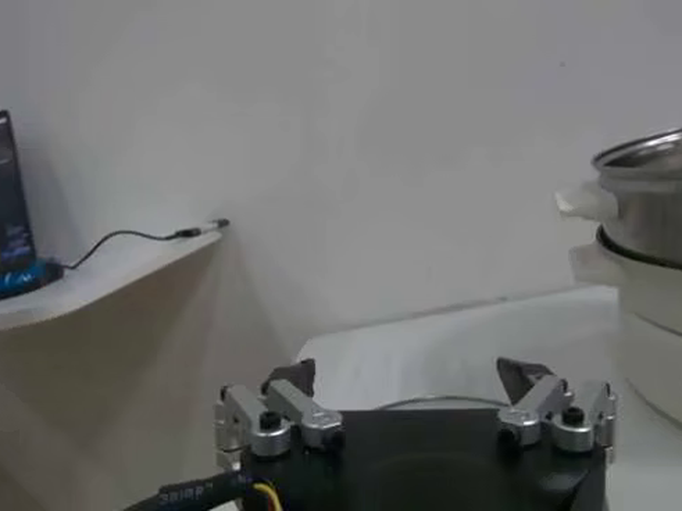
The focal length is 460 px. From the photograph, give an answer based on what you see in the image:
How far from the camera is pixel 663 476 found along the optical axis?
12.37 inches

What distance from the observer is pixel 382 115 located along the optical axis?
673mm

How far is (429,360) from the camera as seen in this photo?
581 mm

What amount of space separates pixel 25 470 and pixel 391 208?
0.948 m

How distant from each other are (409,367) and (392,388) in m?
0.047

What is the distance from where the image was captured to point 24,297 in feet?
1.684

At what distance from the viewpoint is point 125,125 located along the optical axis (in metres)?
0.756

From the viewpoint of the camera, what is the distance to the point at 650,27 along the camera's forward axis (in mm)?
570

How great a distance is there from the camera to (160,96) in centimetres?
73.3

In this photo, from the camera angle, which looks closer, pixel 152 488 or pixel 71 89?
pixel 71 89

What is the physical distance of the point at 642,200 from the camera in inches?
12.54

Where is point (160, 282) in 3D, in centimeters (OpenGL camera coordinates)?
(-30.9, -4.7, -81.7)

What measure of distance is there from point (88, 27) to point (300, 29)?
0.333 metres

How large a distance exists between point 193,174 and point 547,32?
56.7 centimetres

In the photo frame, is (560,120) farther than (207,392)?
No

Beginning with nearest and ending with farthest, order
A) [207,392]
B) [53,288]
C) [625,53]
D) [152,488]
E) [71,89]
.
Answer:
[53,288] < [625,53] < [71,89] < [207,392] < [152,488]

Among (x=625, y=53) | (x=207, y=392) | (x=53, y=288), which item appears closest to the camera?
(x=53, y=288)

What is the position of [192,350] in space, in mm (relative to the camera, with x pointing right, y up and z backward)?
(-264, -170, -843)

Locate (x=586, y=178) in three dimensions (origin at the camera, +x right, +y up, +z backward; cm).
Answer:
(35.9, 11.2, -63.5)

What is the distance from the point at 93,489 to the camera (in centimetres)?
98.4

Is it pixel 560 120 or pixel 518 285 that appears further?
pixel 518 285

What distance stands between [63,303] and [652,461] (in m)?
0.537

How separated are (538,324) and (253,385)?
507mm
